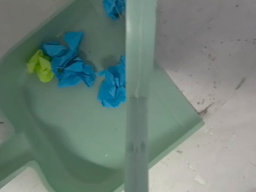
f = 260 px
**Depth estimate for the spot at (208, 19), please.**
21.1cm

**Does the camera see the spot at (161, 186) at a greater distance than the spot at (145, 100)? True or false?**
True

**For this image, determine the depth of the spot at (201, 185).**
22.0cm

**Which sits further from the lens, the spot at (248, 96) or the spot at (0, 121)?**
The spot at (0, 121)

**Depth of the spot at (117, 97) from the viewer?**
22.6cm

